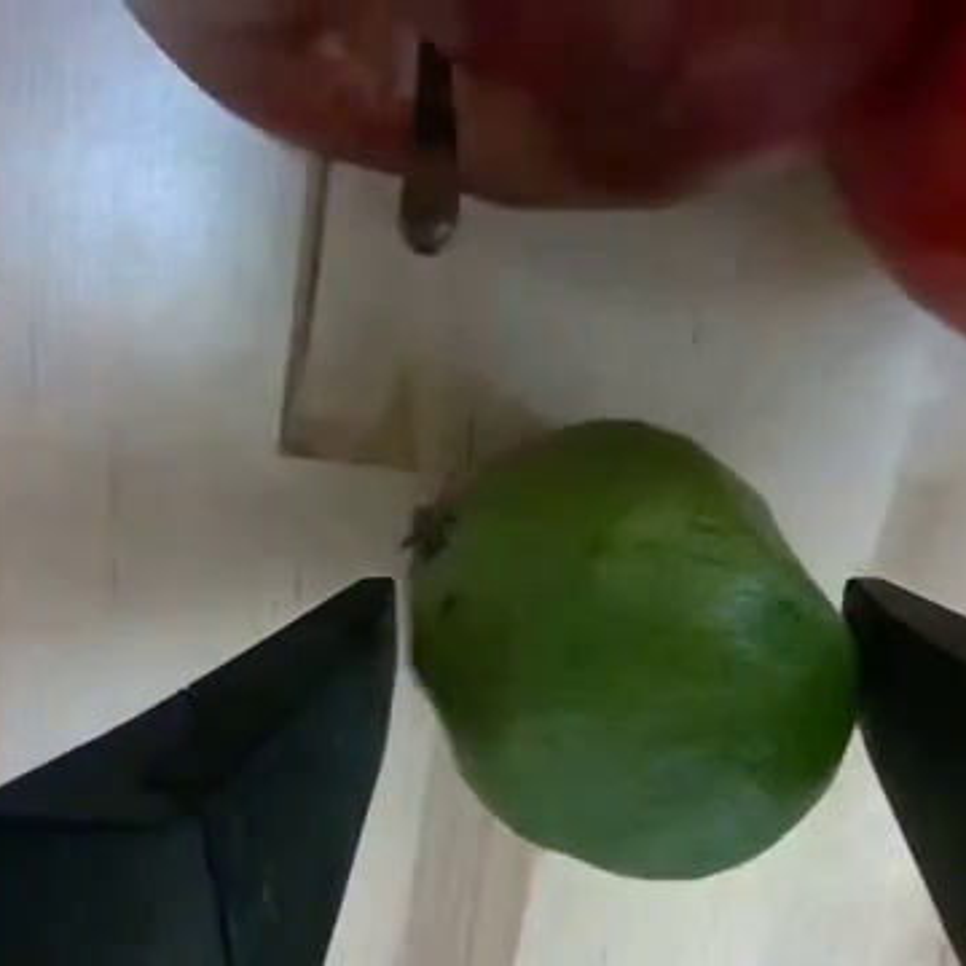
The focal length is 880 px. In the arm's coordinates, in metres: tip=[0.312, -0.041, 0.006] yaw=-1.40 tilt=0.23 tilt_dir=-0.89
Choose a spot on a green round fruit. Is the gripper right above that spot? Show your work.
Green round fruit: at (629, 645)
Where the gripper would land: (645, 624)
Gap right in the image ≈ -0.009 m
Gap up in the image ≈ 0.009 m (as if seen from straight overhead; perspective puts the point's pixel below the landing spot)
Image right, in the arm's axes = (cos(yaw), sin(yaw)) = (cos(-1.40), sin(-1.40)) = (0.170, -0.985)
Image up, in the arm's axes = (-sin(yaw), cos(yaw)) = (0.985, 0.170)
Move = gap right × image right + gap up × image up = -0.009 × (0.170, -0.985) + 0.009 × (0.985, 0.170) = (0.007, 0.010) m
Goal = tip + move = (0.312, -0.041) + (0.007, 0.010) = (0.319, -0.031) m
Distance to move = √(0.007² + 0.010²) = 0.012 m
Lined up (within 0.02 m)? 0.012 < 0.02, so yes
